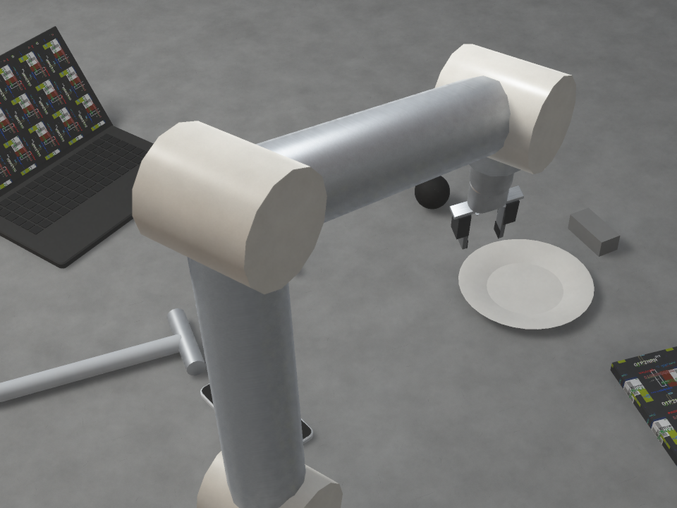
- which farther the ball located at column 432, row 192 or the spot at pixel column 228, row 469: the ball located at column 432, row 192
- the ball located at column 432, row 192 to the block located at column 594, row 232 dist: 0.8 feet
- camera range to the plate located at column 526, row 283: 5.0 feet
- camera-to-laptop located at column 60, row 155 distance: 5.8 feet
- camera range to the spot at pixel column 14, row 224: 5.4 feet
- the spot at pixel column 429, row 116 compared to the block located at column 594, row 232, nearer: the spot at pixel column 429, row 116
- the plate located at column 526, row 283–the laptop located at column 60, row 155 distance: 2.7 feet
- the spot at pixel column 215, row 482 z-depth: 3.5 feet
